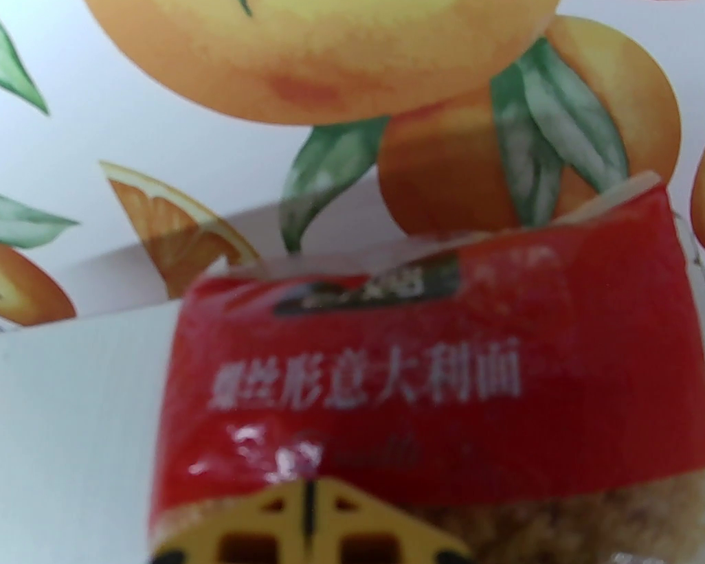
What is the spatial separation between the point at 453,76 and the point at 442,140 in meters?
0.06

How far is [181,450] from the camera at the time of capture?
0.11m

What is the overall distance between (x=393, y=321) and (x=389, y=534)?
0.05 meters

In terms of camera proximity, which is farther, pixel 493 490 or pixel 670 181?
pixel 670 181

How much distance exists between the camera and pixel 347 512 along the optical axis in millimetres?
75

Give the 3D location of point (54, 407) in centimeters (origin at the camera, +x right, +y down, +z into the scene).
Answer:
(-16.5, 7.1, 20.8)

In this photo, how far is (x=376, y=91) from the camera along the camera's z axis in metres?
0.29

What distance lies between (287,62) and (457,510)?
272 millimetres

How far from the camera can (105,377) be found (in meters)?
0.20

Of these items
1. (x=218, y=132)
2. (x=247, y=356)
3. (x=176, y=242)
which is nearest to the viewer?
(x=247, y=356)

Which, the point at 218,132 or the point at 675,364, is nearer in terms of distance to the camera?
the point at 675,364

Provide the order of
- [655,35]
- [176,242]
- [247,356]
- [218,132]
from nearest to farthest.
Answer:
[247,356] → [655,35] → [218,132] → [176,242]

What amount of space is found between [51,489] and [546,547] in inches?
8.89

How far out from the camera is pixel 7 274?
500 millimetres

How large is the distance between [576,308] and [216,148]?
304 mm

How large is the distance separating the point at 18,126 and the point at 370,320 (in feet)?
1.25

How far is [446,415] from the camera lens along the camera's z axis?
0.09m

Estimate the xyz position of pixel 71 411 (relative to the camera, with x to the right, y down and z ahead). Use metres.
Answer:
(-0.146, 0.069, 0.201)

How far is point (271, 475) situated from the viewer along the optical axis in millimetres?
97

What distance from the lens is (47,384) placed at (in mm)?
221

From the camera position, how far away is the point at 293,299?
0.12 m

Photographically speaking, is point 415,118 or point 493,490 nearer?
point 493,490

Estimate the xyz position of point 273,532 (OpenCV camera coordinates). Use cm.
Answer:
(-1.2, 4.2, 6.7)
